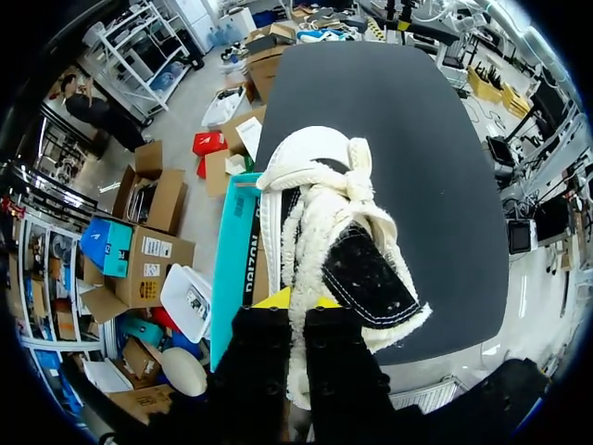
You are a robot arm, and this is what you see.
What's the 3D distance point (203, 162) to point (195, 73)?
233 centimeters
Is point (195, 73) or point (203, 162) the nearer one?
point (203, 162)
how far is point (389, 171) from point (245, 213) in real life
33 centimeters
camera to point (397, 95) distance pls
47 centimeters
